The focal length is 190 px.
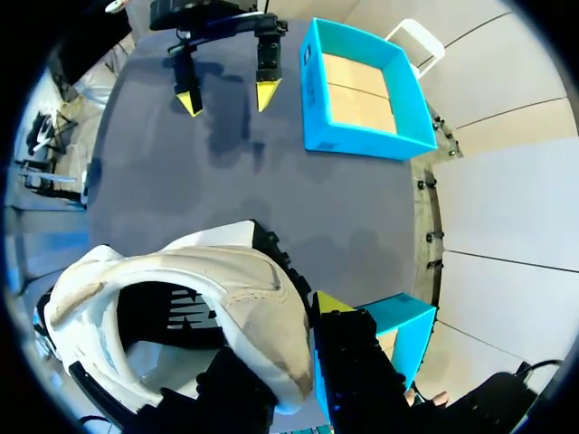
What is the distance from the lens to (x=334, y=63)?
0.43 meters

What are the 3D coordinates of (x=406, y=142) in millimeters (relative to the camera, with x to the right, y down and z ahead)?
(225, -172, 339)

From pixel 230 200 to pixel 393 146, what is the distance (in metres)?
0.38

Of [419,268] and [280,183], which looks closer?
[280,183]

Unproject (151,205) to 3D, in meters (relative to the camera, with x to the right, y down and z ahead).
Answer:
(-0.344, -0.038, 0.335)

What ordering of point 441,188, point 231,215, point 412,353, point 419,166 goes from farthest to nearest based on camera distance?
point 419,166 > point 441,188 > point 412,353 > point 231,215

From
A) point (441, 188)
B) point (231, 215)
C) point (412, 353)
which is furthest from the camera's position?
point (441, 188)

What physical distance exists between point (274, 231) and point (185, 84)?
326 millimetres

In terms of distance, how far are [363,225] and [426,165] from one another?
1.58 m

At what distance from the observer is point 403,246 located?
499 mm

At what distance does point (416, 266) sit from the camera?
1501 millimetres

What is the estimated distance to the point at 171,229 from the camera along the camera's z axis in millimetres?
351

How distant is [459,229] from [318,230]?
1556mm

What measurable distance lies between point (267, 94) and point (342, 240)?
0.36 m

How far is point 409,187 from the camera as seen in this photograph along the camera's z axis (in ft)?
1.65

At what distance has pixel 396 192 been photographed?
48.8cm

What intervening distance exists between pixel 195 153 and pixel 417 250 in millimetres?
1762

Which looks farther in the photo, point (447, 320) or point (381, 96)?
point (447, 320)

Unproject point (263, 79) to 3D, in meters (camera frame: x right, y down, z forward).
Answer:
(-0.037, -0.136, 0.141)

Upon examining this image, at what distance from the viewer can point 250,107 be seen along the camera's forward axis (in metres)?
0.39

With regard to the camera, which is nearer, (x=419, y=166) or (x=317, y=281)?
(x=317, y=281)

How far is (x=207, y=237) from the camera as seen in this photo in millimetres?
113

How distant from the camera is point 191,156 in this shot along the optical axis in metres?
0.36
